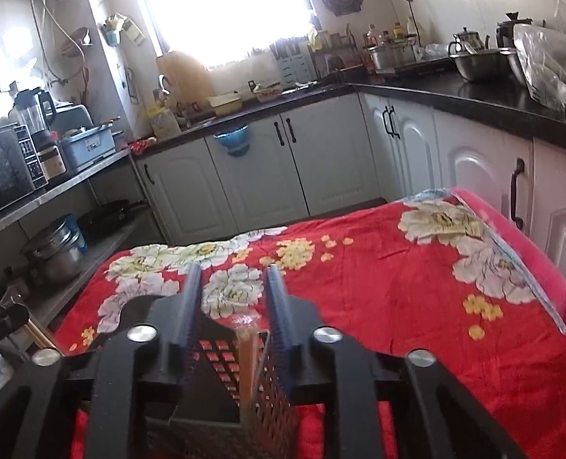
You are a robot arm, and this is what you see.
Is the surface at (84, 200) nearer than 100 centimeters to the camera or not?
No
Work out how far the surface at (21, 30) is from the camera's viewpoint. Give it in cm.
The surface at (21, 30) sits about 105.9 centimeters away.
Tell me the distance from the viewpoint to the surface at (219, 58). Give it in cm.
That's 190.4 centimeters.
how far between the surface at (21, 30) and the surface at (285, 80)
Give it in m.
Close to 1.709 meters.
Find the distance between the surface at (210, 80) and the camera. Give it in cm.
The depth is 191.4 centimeters.
